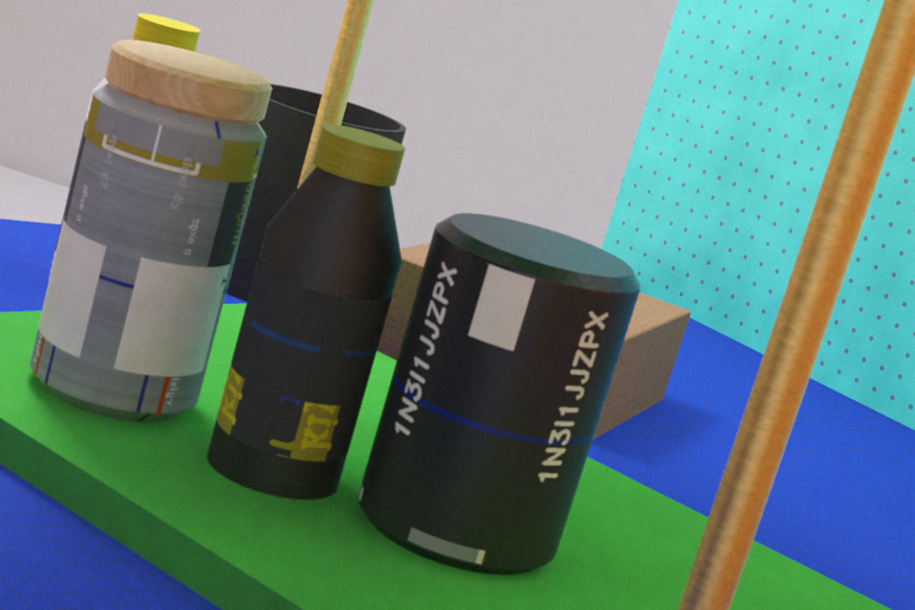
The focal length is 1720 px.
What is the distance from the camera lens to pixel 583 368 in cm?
57.3

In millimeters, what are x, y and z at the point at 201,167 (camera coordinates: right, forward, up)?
(-90, 606, 49)

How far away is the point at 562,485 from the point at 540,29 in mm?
3651

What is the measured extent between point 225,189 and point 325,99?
0.22 metres

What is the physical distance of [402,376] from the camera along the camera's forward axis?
589 millimetres

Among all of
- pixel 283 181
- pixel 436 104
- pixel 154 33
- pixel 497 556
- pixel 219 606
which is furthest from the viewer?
pixel 436 104

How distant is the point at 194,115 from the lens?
1.981 feet

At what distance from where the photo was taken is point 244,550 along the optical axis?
55.1 centimetres

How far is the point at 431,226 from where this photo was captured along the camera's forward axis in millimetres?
4301

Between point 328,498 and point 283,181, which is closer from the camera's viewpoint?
point 328,498

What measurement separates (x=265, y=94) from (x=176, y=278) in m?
0.07

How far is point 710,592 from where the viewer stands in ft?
1.42

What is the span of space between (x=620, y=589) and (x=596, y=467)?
0.437 ft

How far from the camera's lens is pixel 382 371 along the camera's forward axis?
0.79 meters

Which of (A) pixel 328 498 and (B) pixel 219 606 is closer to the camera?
(B) pixel 219 606

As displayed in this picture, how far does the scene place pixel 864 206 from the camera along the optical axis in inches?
16.17

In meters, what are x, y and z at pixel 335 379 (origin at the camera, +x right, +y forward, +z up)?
(-0.042, 0.596, -0.026)

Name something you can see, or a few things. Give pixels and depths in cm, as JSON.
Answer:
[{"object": "bottle", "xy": [313, 322], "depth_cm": 58.8}]
